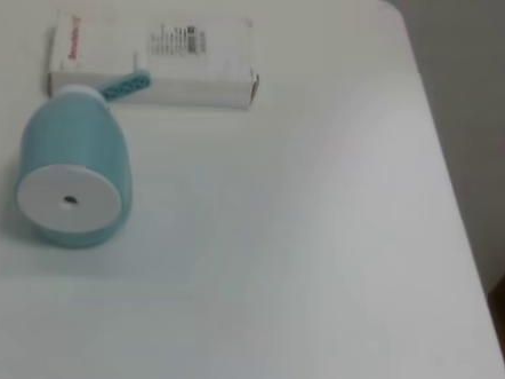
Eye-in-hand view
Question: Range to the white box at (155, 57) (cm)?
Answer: 52.0

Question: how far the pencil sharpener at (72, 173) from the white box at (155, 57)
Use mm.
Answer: 179

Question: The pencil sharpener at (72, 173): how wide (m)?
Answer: 0.064

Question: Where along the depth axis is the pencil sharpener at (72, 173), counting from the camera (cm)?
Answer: 38.0

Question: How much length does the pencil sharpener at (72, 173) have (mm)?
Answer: 100

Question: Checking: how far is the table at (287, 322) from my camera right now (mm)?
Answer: 435

